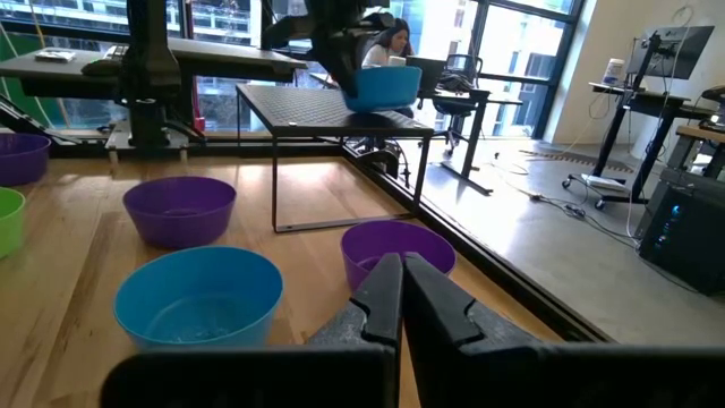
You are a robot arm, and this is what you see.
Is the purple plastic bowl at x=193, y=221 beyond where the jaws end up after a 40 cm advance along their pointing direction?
no
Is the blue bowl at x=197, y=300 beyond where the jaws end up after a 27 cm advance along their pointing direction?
no
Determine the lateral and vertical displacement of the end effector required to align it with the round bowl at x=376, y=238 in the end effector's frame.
Aligning the claw with the round bowl at x=376, y=238 in the gripper's frame takes 2 mm left and 128 mm down.
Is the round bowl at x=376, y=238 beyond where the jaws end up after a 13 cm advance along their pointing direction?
yes
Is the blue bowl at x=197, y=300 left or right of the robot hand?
Easy: left.
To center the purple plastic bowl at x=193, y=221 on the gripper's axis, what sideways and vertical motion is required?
It's 200 mm left and 98 mm down in the gripper's frame.
